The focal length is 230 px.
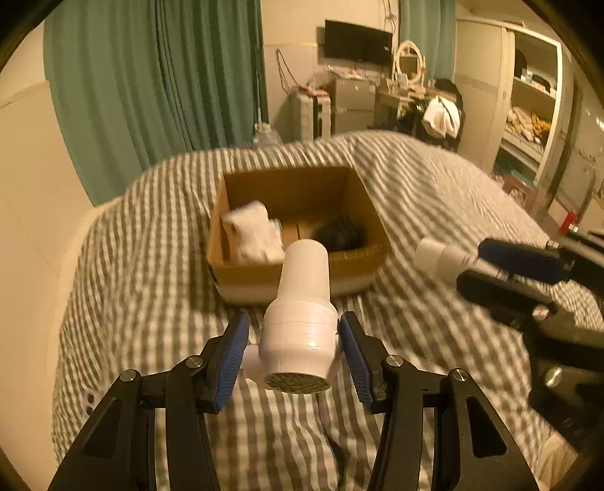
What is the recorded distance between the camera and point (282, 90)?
1.81 meters

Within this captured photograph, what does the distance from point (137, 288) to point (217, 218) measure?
151 mm

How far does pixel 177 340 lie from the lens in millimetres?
220

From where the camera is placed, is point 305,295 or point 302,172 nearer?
point 305,295

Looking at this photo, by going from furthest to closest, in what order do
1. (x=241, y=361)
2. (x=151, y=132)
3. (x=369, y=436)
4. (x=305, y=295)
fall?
1. (x=151, y=132)
2. (x=369, y=436)
3. (x=305, y=295)
4. (x=241, y=361)

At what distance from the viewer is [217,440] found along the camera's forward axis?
0.15 meters

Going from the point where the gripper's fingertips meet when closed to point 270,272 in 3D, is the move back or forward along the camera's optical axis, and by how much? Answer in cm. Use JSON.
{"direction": "forward", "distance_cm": 13.0}

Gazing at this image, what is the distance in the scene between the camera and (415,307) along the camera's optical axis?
241mm

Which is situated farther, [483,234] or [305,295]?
[483,234]

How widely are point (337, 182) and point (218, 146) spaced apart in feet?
7.12

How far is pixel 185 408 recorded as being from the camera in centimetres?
5.2

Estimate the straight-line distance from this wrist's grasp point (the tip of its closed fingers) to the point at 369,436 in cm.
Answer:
16.2

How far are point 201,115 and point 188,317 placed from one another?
228.1 centimetres

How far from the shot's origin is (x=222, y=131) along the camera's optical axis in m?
2.02

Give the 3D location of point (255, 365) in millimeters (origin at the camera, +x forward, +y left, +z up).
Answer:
(103, 18, -51)

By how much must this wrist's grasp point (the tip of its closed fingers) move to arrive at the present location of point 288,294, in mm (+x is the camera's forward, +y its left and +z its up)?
(-3, 2, 15)

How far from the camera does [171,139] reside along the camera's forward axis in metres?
1.70

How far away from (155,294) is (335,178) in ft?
1.12

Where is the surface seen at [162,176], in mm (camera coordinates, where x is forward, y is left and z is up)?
(419, 279, 175)

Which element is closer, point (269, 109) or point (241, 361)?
point (241, 361)

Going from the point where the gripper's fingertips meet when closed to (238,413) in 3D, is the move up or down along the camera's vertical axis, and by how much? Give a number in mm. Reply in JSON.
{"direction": "down", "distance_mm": 114}

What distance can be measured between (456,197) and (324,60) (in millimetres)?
2191

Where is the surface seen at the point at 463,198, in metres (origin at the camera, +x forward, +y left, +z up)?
(0.341, -0.321, 0.113)

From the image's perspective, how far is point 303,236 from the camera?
41.2cm

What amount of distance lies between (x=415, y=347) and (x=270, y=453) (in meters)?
0.18

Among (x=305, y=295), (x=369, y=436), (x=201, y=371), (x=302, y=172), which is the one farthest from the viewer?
(x=302, y=172)

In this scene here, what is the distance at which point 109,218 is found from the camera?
0.36m
